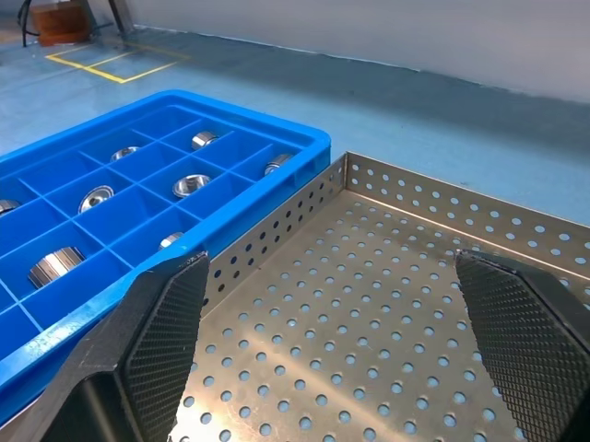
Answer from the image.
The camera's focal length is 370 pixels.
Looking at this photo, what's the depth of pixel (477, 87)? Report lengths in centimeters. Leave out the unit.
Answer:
53.5
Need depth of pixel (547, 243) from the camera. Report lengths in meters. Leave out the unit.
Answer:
0.274
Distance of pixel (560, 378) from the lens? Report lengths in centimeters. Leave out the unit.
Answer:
6.4
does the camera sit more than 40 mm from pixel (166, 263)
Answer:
Yes.
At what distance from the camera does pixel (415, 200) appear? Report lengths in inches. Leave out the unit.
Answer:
12.9
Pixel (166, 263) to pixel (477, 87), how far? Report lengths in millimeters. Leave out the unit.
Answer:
584
